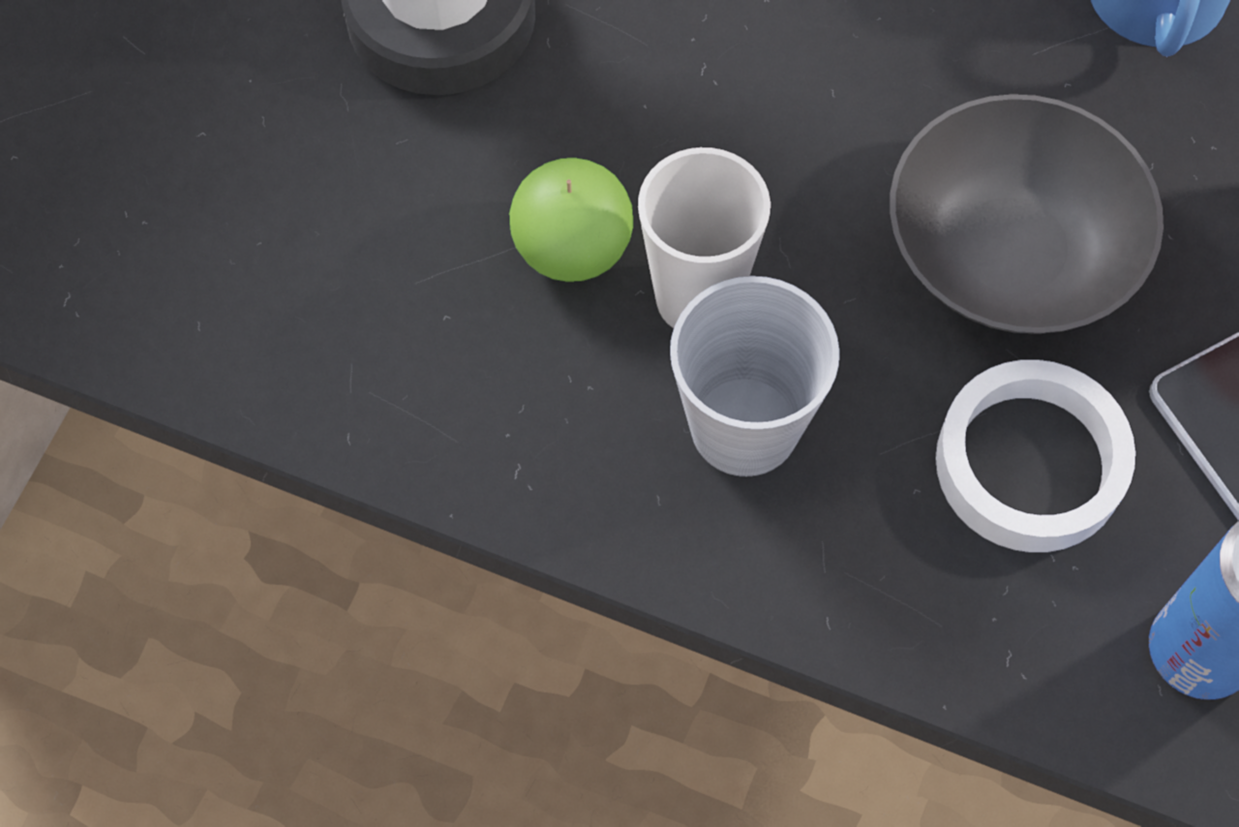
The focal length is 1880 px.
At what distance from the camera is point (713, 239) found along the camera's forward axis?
1009 mm

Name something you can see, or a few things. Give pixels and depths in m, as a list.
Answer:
- bowl [1026,213]: 1.041 m
- cup [752,371]: 0.995 m

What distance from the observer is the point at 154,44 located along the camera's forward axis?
109.5 centimetres

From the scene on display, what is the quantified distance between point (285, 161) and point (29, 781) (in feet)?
2.829

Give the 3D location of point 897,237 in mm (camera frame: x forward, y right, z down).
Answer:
(992, 147, -93)

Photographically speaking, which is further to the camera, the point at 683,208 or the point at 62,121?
the point at 62,121

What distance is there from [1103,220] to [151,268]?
1.717 feet

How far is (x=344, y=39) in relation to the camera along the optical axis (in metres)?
1.096

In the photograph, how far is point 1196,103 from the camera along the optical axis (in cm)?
107.3

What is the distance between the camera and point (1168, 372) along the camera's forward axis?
997mm

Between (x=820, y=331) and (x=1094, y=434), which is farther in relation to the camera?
(x=1094, y=434)

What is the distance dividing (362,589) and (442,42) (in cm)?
81.7

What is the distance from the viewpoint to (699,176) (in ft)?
3.156

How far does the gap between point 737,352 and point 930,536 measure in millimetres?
138

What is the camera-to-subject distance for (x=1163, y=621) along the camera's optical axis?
919 mm

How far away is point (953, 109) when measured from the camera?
1.023 metres

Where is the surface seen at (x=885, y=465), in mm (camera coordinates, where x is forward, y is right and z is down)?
(986, 139, 27)

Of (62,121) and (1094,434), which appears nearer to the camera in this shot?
(1094,434)
